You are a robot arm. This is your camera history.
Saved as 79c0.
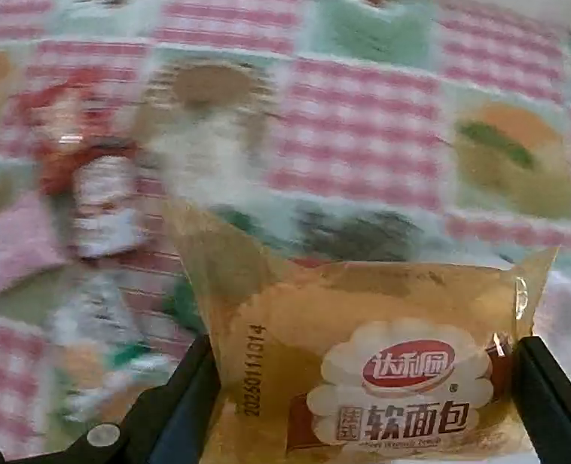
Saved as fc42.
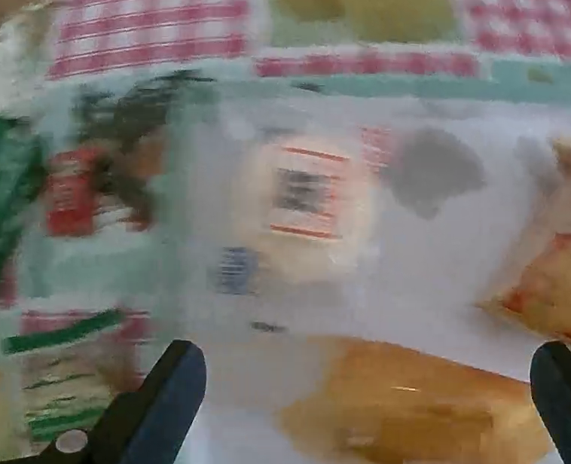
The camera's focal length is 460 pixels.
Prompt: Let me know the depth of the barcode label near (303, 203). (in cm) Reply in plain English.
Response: It's roughly 16.1 centimeters from the lens.

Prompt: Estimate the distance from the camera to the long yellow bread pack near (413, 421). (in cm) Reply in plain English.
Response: About 13.6 centimeters.

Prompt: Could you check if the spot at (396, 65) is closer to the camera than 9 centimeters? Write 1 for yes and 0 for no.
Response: 0

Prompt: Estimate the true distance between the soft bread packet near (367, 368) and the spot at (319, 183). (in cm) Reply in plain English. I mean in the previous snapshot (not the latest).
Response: Straight line: 23.0 centimeters.

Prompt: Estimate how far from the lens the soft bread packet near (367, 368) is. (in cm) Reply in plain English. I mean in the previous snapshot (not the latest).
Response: Depth: 9.2 centimeters.

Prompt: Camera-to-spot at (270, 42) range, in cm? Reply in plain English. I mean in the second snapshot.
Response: Around 23.3 centimeters.

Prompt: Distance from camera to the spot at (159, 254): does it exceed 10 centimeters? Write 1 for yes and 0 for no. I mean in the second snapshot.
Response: 1

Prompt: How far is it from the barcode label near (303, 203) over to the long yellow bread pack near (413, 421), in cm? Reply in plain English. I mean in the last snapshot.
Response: 8.2 centimeters or so.

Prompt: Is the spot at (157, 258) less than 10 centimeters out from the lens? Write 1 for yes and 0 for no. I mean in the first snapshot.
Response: 0

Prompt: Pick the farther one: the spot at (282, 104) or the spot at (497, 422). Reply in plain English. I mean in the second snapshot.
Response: Looks like the spot at (282, 104).

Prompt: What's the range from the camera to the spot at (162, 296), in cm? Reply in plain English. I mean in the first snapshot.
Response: Estimated at 28.0 centimeters.

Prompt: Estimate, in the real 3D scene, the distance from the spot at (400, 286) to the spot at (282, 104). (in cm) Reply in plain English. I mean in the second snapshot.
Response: 9.3 centimeters or so.

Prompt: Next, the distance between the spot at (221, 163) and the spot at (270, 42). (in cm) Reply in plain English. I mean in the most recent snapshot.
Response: Just about 8.3 centimeters.

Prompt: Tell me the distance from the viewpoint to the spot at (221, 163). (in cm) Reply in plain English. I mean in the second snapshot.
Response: Roughly 19.4 centimeters.

